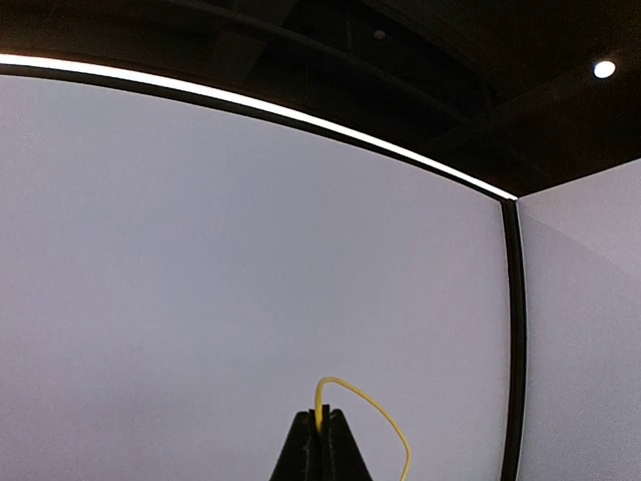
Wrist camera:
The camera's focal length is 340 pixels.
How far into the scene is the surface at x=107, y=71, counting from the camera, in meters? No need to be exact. 1.6 metres
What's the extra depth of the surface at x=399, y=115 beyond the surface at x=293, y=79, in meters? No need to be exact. 0.5 metres
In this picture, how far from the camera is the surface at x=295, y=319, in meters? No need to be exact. 0.4 metres
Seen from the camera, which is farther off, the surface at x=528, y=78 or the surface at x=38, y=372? the surface at x=528, y=78
